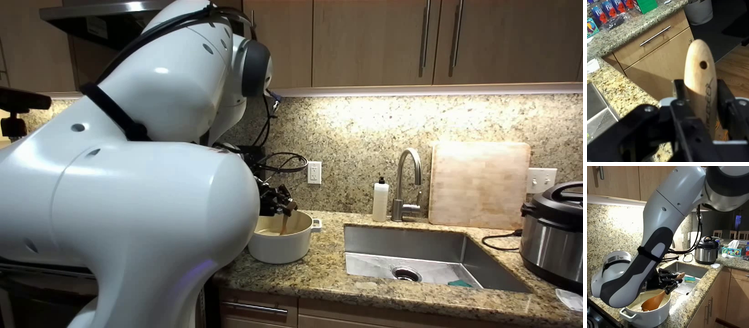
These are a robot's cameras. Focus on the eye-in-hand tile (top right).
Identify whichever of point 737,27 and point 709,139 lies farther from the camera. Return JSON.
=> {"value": "point 737,27"}
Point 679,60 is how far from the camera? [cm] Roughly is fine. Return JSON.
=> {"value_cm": 129}
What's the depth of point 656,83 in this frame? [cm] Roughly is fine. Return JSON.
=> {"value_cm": 125}
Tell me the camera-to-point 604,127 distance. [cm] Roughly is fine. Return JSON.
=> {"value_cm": 79}
